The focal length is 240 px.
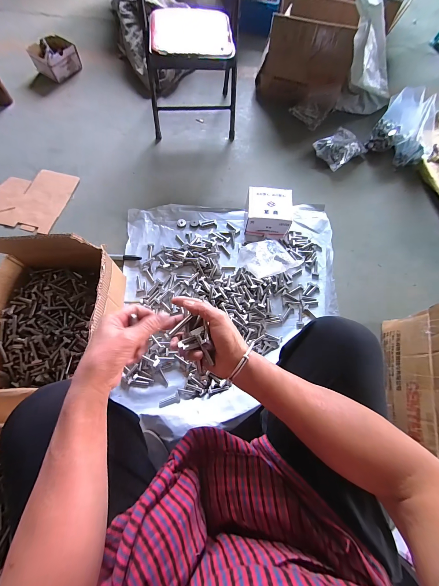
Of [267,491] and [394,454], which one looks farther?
[267,491]

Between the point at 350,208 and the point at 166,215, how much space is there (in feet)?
2.18

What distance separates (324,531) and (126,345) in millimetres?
319

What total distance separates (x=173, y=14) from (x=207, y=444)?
131.2 centimetres

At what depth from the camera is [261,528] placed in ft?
0.98

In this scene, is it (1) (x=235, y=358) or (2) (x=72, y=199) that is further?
(2) (x=72, y=199)

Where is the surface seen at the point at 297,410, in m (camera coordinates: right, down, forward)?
(0.091, 0.137, 0.284)

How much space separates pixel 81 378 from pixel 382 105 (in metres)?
1.52

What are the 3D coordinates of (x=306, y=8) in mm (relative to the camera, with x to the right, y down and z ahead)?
(372, -1218, 1045)

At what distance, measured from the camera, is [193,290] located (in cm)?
75.3

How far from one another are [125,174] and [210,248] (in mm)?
459

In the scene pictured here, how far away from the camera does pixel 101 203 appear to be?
0.86 meters

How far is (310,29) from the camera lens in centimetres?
91.4

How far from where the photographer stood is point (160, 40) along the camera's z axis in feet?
2.63

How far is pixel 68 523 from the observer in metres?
0.22

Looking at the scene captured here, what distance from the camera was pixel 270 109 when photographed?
1.12 m

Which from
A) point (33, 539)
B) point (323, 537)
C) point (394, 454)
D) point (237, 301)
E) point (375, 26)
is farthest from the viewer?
point (375, 26)

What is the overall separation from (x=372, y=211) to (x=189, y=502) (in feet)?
3.28

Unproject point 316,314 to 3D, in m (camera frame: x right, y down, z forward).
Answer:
(0.300, 0.065, 0.756)

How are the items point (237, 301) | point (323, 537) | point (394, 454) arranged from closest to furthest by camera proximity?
1. point (394, 454)
2. point (323, 537)
3. point (237, 301)

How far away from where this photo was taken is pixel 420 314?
2.014ft

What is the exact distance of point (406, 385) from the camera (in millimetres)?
583
